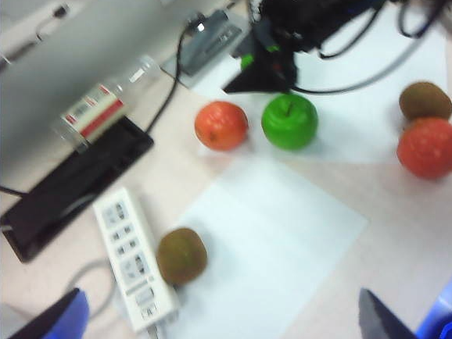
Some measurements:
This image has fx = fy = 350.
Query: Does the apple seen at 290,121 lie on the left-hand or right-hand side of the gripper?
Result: right
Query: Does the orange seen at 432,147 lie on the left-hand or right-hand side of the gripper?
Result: right
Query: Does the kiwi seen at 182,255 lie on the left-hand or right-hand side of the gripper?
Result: left
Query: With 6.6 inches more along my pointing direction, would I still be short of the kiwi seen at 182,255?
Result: yes
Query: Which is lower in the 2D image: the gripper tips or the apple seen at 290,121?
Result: the gripper tips
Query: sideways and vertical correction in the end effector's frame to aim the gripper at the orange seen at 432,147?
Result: 0.212 meters right / 0.116 meters down
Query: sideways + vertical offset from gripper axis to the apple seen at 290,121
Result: 0.054 meters right / 0.114 meters down
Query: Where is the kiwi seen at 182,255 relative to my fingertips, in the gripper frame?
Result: 0.081 meters left / 0.240 meters down / 0.253 meters forward
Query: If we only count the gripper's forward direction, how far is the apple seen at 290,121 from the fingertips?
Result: 0.371 meters
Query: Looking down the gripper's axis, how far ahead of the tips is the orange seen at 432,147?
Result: 0.303 meters
